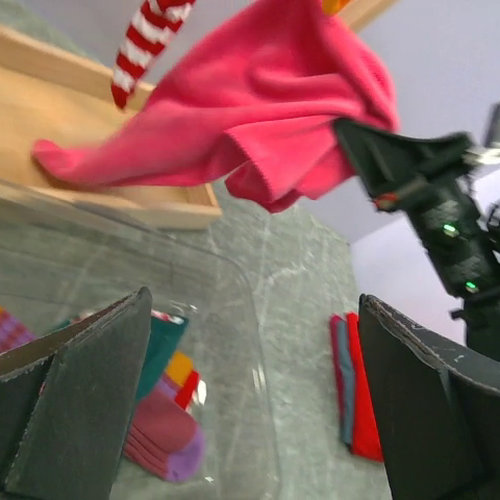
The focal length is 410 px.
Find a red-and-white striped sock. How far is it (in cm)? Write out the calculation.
Position in the image: (157, 21)
Opposite edges: (126, 32), (158, 55)
Apparent size = √((158 - 126)² + (55 - 32)²) = 39 px
Actual size ≈ 4.0 cm
Depth = focal length × actual size / apparent size = 410 × 4.0 / 39 = 42.1 cm
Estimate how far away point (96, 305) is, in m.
0.478
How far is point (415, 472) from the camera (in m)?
0.091
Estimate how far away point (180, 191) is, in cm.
67.6
